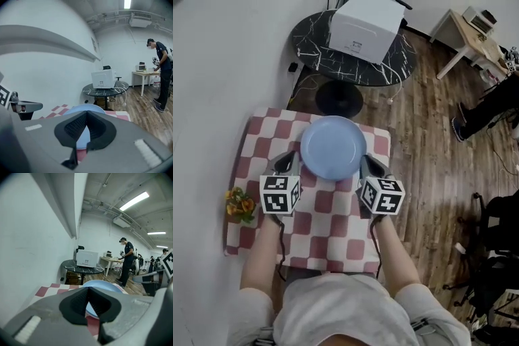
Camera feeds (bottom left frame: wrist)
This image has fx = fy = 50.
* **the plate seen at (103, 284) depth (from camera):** 322 millimeters
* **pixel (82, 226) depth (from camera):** 2293 millimeters
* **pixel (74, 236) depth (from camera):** 1773 millimeters
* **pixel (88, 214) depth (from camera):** 2185 millimeters
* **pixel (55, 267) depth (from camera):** 603 millimeters
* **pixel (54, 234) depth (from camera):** 467 millimeters
